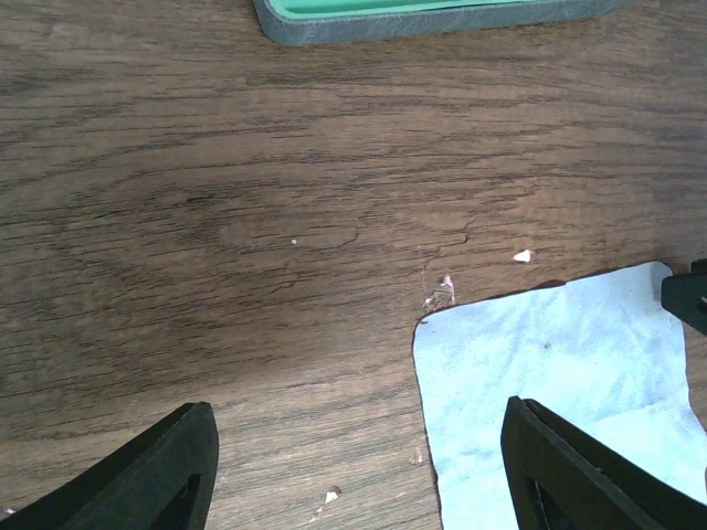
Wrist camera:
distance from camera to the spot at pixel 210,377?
approximately 13.7 centimeters
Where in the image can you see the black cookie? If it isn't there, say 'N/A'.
N/A
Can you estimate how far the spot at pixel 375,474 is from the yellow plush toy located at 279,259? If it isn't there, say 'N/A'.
N/A
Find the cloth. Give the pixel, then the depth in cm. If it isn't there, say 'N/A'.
552,387, 17.9 centimeters
